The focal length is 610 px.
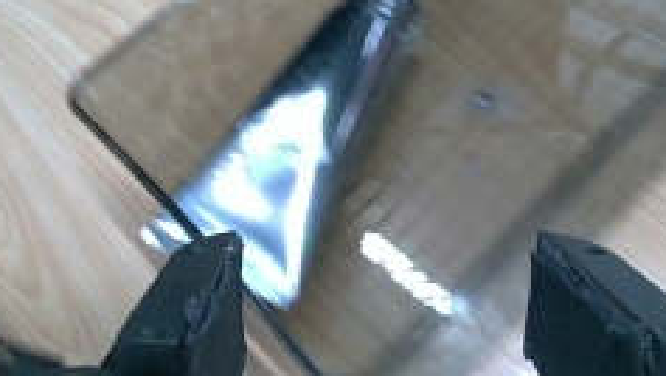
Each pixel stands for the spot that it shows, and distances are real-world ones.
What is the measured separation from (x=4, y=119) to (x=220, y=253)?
0.991ft

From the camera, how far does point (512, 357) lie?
0.208 m

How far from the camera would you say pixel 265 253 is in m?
0.220

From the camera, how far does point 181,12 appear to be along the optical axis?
23.5 cm

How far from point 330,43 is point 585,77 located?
10.9 cm

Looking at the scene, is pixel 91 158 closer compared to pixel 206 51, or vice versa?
pixel 206 51

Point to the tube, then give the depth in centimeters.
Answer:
(302, 152), 23.5 centimeters

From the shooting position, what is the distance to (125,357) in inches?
2.71

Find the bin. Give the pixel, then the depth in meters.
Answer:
[642,119], 0.245 meters

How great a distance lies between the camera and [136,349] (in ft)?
0.225

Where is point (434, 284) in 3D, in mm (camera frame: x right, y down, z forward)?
(38, 37, 229)

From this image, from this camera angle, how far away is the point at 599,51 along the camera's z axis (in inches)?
10.53

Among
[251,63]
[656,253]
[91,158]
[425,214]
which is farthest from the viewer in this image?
[91,158]

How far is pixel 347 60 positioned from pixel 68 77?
180mm

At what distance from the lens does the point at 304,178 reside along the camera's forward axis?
231mm

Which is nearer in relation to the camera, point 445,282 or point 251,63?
point 445,282

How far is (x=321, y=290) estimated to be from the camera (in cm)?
23.9

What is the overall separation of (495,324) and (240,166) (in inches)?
4.38

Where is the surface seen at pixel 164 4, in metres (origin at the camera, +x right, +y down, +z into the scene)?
(-0.096, -0.104, 0.358)
